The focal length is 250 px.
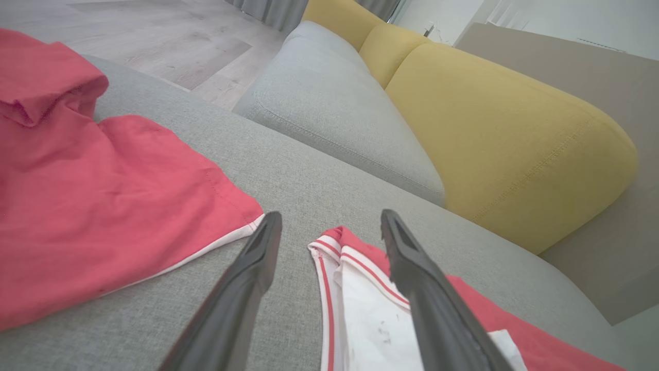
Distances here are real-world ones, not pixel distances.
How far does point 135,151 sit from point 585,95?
1.186 meters

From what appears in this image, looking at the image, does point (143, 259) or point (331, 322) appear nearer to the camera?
point (143, 259)

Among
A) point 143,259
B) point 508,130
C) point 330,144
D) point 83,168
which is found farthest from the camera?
point 508,130

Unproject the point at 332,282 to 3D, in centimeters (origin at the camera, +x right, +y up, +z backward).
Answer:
(0.3, -6.7, -19.5)

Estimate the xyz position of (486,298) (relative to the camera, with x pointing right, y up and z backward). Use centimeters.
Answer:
(16.2, -10.5, -25.5)

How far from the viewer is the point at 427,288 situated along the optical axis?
0.069m

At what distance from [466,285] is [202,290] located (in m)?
0.247

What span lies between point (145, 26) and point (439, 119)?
161.3cm

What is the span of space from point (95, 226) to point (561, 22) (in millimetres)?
1890

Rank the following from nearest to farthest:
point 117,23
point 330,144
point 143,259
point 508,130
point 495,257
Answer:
point 143,259 < point 495,257 < point 330,144 < point 508,130 < point 117,23

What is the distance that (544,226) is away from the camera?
62.8 cm

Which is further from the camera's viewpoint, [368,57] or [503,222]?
[368,57]

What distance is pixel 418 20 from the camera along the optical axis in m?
2.230

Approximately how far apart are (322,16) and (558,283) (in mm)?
2720

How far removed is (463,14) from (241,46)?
157.3 centimetres

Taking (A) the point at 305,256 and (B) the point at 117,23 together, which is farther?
(B) the point at 117,23

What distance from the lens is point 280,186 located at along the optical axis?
0.256m

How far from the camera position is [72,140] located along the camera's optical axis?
0.536 ft

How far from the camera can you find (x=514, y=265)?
403 millimetres

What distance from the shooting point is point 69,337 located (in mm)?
107

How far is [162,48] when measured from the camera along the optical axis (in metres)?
1.223

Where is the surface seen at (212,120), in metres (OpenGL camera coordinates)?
(-0.141, 0.092, -0.303)

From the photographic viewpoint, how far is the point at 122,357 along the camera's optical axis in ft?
0.368
